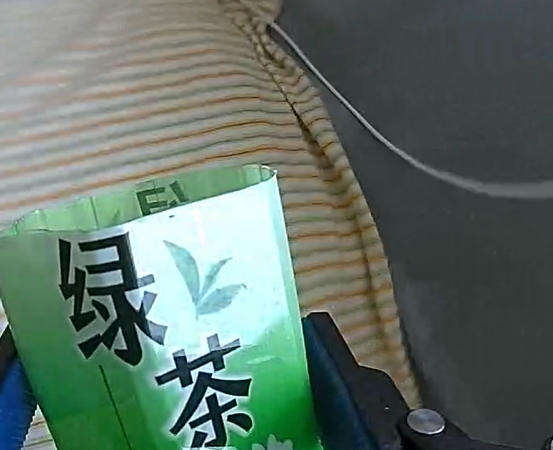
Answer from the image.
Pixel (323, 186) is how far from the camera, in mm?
308 millimetres

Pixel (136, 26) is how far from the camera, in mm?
296 millimetres

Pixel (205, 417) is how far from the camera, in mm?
84 millimetres

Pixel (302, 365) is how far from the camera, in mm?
97 millimetres

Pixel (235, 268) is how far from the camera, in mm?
84 millimetres

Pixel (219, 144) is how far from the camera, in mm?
290 millimetres

